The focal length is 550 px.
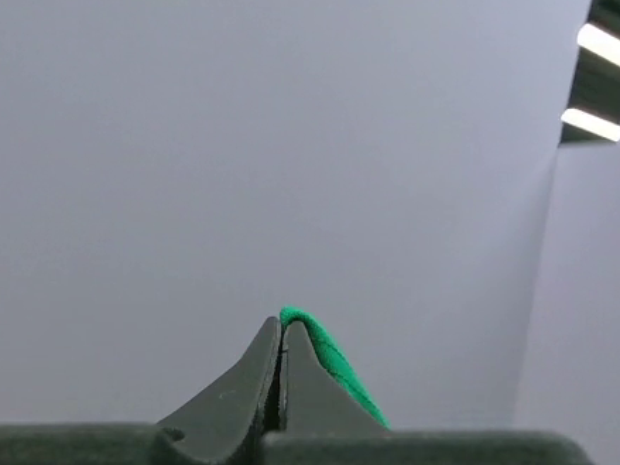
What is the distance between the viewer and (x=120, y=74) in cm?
59.9

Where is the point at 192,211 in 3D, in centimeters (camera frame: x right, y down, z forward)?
(-13.9, -2.4, 65.7)

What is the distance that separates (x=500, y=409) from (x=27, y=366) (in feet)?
2.490

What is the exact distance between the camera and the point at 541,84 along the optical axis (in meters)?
0.911

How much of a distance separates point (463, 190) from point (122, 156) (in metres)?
0.507

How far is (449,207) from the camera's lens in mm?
846

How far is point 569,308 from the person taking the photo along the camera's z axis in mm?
903

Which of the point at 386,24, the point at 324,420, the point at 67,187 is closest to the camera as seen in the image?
the point at 324,420

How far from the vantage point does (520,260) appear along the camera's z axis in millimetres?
935

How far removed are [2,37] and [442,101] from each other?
22.19 inches

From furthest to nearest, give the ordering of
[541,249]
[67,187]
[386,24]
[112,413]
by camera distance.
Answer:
[541,249]
[386,24]
[112,413]
[67,187]

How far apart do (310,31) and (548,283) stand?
0.580m

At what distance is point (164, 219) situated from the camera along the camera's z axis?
64.1cm

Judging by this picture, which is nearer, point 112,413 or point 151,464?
point 151,464

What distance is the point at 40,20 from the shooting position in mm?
556

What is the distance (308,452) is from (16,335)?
2.091 feet

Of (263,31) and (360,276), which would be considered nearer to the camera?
(263,31)

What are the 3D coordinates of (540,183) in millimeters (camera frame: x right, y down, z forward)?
(388, -83, 936)

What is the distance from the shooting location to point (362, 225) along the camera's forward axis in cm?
77.3

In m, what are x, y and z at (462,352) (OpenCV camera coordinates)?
(0.250, 0.197, 0.897)

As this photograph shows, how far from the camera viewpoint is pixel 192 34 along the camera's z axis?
0.632m

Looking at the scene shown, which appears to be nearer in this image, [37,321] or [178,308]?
[37,321]

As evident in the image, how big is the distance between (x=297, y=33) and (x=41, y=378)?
0.501m
